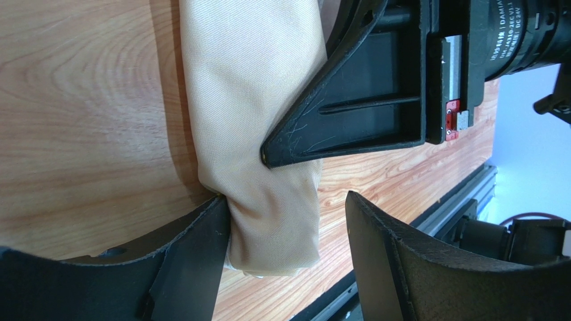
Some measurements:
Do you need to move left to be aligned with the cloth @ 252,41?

Yes.

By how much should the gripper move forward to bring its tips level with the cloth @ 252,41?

1.6 in.

